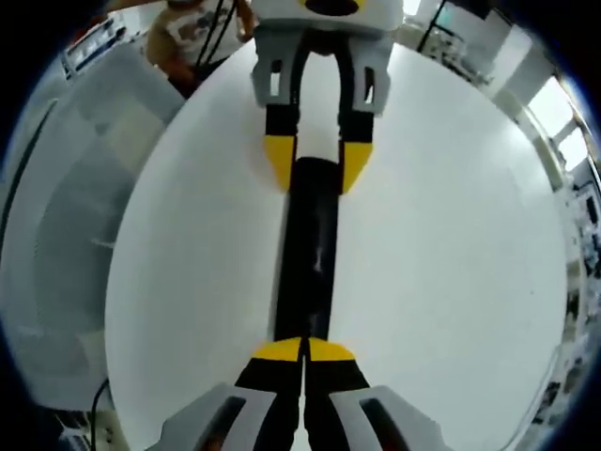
Input: what depth is the point at 259,85 at
Give it in inches.
Output: about 4 in
Input: The point at 428,299 to the point at 322,338, how far (inches)?
Output: about 4 in
Input: does the table seen at 452,244 sit closer to the lens than the point at 322,338 does
(Y/N)
Output: N
Input: What's the distance to the point at 202,179 from the camera position (inches)?
Output: about 7 in
Input: Give me the range from the camera to the point at 153,163. Give it in inches.
Output: about 7 in
Input: Find the distance between the point at 291,152 and the camera. Give it in inches.
Output: about 5 in
